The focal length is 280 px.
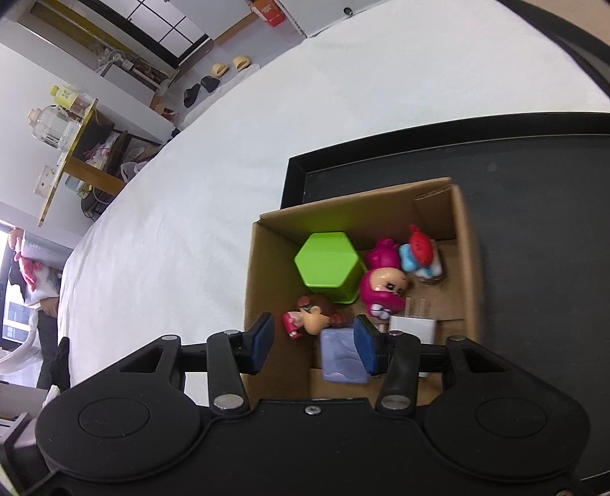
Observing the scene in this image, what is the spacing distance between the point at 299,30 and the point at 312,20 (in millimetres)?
150

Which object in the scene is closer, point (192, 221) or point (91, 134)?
point (192, 221)

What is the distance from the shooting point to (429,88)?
295mm

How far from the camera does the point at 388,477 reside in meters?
0.036

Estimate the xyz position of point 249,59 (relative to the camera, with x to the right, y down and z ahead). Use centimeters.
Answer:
(-40.9, -125.6, 150.8)

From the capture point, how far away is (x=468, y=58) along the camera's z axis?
27.3 centimetres

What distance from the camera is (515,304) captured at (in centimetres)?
19.3

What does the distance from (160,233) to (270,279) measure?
1.325ft

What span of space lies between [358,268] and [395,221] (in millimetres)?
48

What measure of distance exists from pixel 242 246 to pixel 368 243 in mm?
193

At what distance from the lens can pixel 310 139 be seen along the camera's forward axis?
1.222ft

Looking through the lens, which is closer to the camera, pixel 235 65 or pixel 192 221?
pixel 192 221

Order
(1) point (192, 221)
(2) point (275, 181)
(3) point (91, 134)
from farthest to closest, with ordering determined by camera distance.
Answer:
1. (3) point (91, 134)
2. (1) point (192, 221)
3. (2) point (275, 181)

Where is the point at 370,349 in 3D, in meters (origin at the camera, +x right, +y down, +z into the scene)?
(0.021, 0.034, 0.097)

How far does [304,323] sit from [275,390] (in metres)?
0.063

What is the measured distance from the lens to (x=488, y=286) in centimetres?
21.0

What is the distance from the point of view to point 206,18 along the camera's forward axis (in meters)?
1.734

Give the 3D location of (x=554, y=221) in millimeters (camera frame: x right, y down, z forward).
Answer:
(217, -28, 186)

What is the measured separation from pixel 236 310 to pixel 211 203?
199 millimetres

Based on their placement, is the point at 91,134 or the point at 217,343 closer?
the point at 217,343

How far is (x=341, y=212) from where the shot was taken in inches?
8.14

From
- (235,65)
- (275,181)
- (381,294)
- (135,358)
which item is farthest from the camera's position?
(235,65)

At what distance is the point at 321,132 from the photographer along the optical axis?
0.365 m
